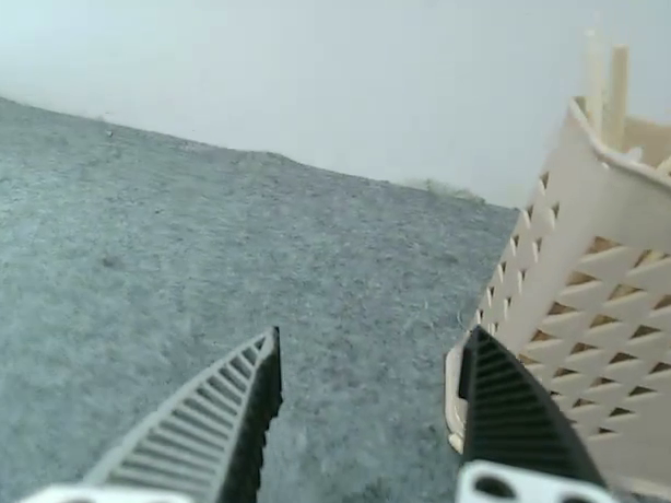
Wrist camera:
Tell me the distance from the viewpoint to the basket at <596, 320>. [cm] 18.2
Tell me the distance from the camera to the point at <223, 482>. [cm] 7.8
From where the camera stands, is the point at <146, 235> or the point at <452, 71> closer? point at <146, 235>
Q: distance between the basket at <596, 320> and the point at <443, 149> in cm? 29.6
